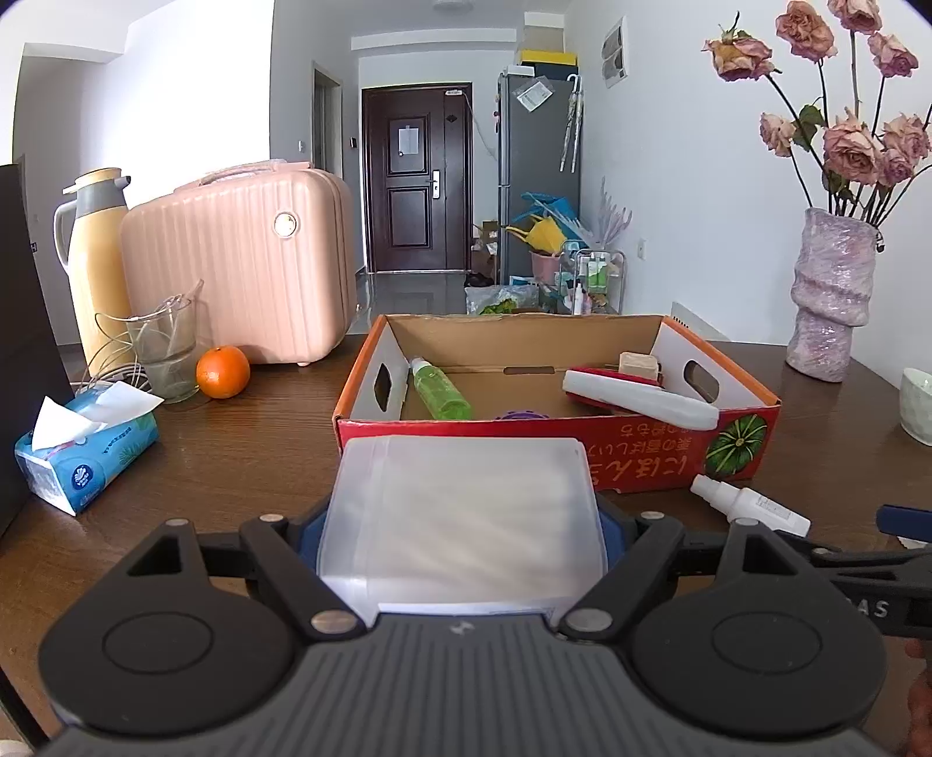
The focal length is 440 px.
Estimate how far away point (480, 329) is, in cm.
47.2
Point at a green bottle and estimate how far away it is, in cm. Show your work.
Pixel: (440, 396)
Opposite edges: (424, 403), (451, 382)
Size in the image = sqrt((451 - 424)^2 + (403 - 382)^2) = 34 px
True size ≈ 3.2 cm
Distance = focal length * true size / size in the image = 440 * 3.2 / 34 = 41.4 cm
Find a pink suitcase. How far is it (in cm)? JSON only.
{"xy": [238, 274], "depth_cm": 44.3}
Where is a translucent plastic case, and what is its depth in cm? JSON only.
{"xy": [462, 518], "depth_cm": 11.3}
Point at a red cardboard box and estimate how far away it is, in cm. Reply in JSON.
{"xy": [640, 459], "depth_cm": 28.1}
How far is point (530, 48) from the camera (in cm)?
275.2
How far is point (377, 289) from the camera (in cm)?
409.4
